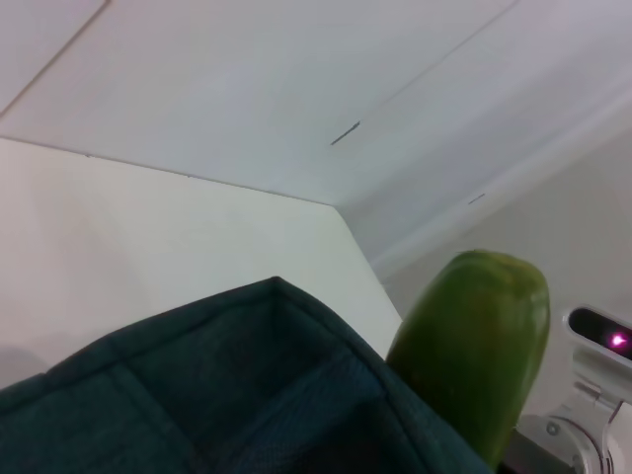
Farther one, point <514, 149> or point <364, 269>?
Point <514, 149>

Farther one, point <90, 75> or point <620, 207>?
Point <620, 207>

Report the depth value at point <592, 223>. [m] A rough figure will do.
About 1.5 m

